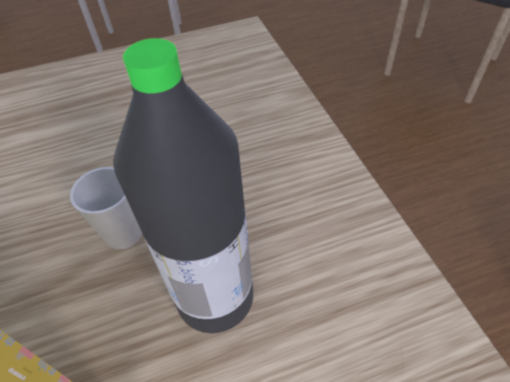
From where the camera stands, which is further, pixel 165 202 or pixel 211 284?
pixel 211 284

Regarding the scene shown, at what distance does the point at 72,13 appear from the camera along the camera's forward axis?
250.3 cm

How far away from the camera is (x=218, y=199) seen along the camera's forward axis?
28.7 cm

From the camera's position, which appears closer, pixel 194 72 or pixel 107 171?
pixel 107 171

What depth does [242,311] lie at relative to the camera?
0.443 meters

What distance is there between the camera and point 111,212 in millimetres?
453

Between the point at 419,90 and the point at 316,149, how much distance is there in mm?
1522

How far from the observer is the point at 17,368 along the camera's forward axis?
241 mm

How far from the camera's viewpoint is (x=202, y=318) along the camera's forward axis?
1.378 ft

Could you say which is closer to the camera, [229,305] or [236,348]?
[229,305]

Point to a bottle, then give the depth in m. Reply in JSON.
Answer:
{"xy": [185, 190], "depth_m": 0.268}

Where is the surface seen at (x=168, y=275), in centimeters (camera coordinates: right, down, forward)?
(-7.4, 7.3, 36.3)

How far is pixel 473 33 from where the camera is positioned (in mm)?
2193

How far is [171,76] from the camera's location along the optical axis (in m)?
0.236

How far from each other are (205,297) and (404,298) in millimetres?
227

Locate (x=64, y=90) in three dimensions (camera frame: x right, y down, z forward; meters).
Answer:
(-0.328, -0.174, 0.728)

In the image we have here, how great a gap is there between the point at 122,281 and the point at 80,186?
0.392 ft

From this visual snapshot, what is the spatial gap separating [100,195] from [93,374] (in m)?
0.199
